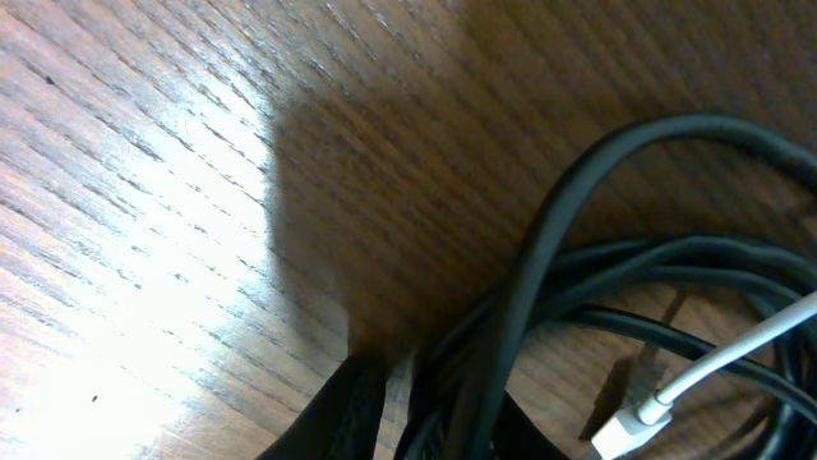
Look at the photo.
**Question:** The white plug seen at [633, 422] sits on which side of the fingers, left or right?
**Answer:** right

